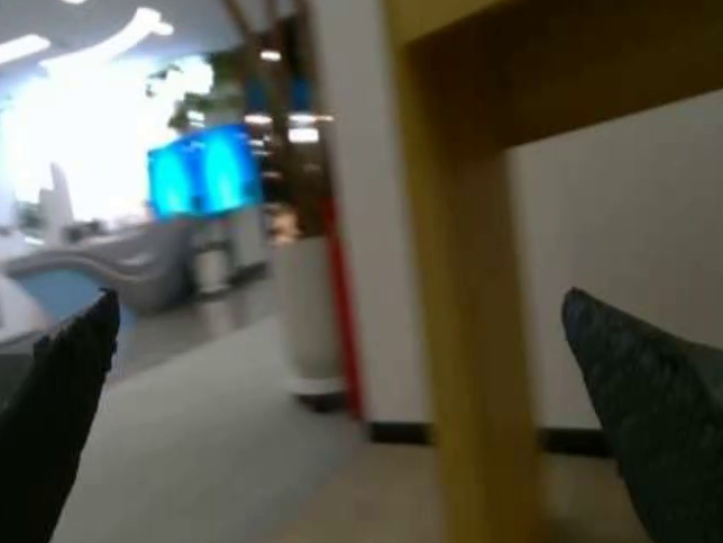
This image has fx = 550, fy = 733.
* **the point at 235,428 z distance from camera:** 192 centimetres
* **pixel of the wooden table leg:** 468,361
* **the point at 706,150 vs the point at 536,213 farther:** the point at 536,213
